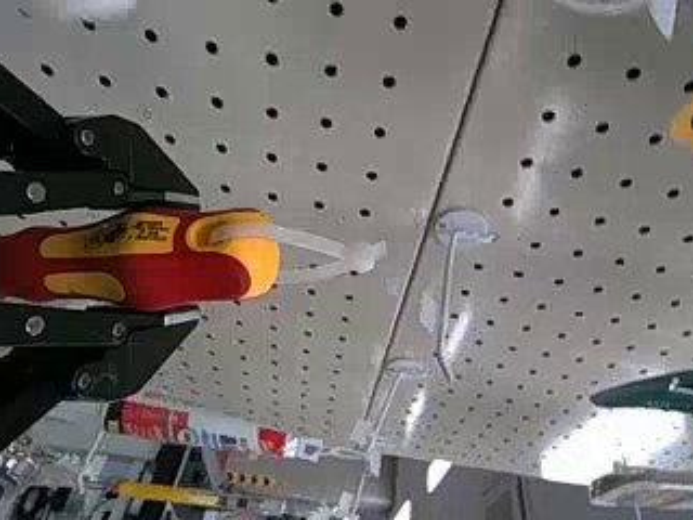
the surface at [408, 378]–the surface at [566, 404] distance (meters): 0.16
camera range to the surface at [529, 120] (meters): 0.23
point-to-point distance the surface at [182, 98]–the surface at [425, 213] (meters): 0.15
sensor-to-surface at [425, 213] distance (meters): 0.29
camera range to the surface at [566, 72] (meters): 0.21
